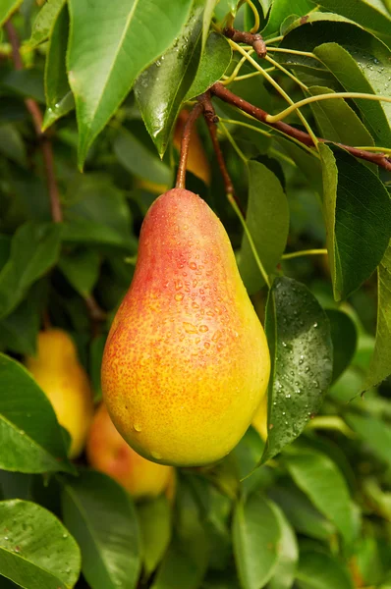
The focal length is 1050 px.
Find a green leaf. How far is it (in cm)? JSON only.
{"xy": [295, 361], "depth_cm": 39.6}
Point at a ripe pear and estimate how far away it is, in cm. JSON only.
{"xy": [184, 342], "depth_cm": 35.3}
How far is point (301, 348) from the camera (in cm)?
40.1
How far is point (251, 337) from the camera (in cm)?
36.9
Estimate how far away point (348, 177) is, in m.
0.373
